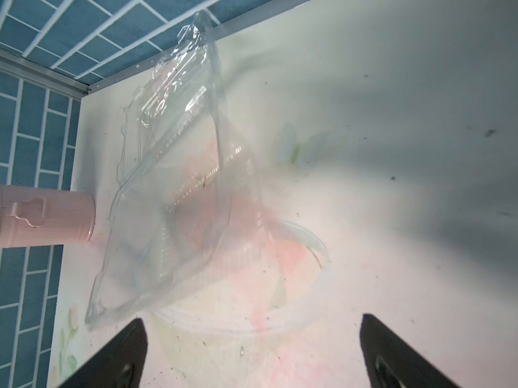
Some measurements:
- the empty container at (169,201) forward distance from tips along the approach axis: 18 centimeters
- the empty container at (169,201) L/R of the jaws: left
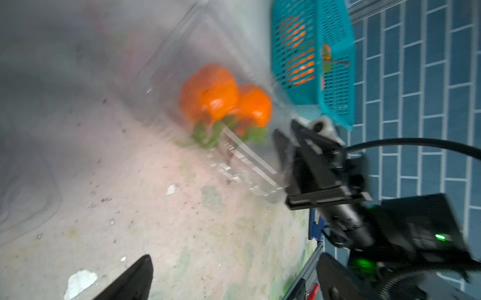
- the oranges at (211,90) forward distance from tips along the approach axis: 11 centimeters
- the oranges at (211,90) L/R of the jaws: left
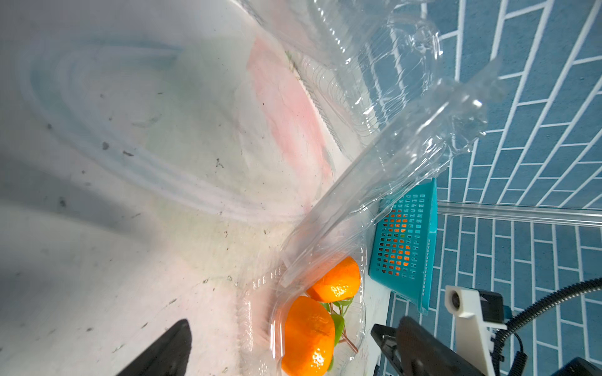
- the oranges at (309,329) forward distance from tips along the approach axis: 5 centimeters
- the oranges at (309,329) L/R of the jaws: right
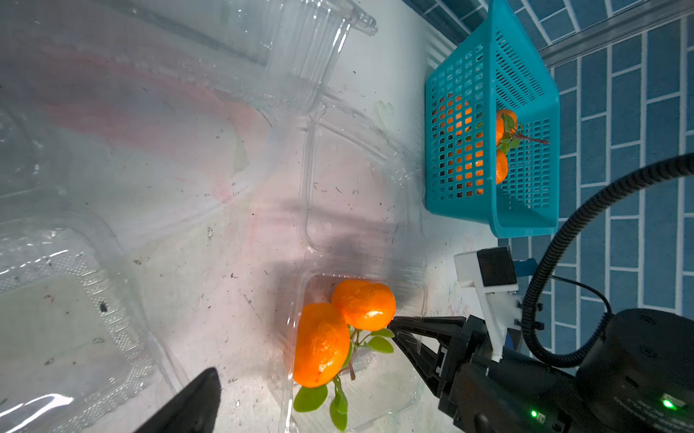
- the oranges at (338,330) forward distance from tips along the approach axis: 8 centimeters
